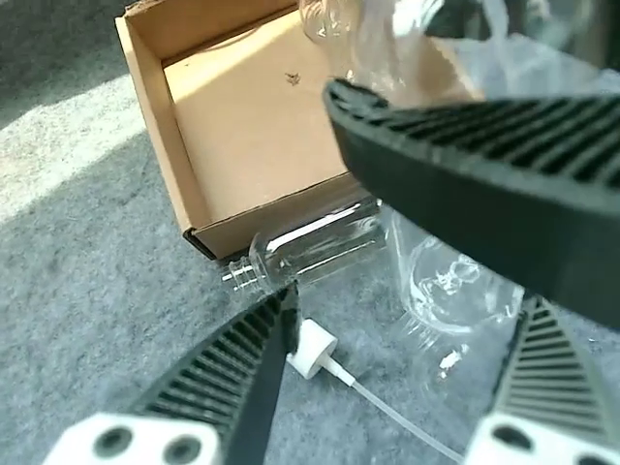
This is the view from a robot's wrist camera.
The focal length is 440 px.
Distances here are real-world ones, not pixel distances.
**Next, the distance between the point at (x=443, y=430) and the point at (x=474, y=296). Answer in a sentence.**
The point at (x=443, y=430) and the point at (x=474, y=296) sit about 6.1 cm from each other.

**What depth does the camera see the point at (x=474, y=296) at? Answer in a sentence.**
The range from the camera to the point at (x=474, y=296) is 20.4 cm.

**For this image, determine the depth of the point at (x=443, y=430). Answer in a sentence.**
The distance between the lens and the point at (x=443, y=430) is 19.4 cm.

**camera to the point at (x=295, y=294) distance pls
Answer in a sentence.**
In this image, the depth of the point at (x=295, y=294) is roughly 13.3 cm.

**What distance is the point at (x=191, y=260) from the camera at? Answer in a sentence.**
As far as I can tell, the point at (x=191, y=260) is 23.9 cm from the camera.

**Compare the depth of the point at (x=47, y=67) and the point at (x=401, y=355); which is closer to the camera? Answer in a sentence.**
Between the point at (x=401, y=355) and the point at (x=47, y=67), the nearer to the camera turns out to be the point at (x=401, y=355).

**Give me the range from the camera to the point at (x=374, y=448). Answer in a sentence.**
The estimated depth of the point at (x=374, y=448) from the camera is 19.5 cm.

**Between the point at (x=191, y=260) and the point at (x=295, y=294), how far is it? Answer in a sentence.**
The distance of the point at (x=295, y=294) from the point at (x=191, y=260) is about 12.3 cm.

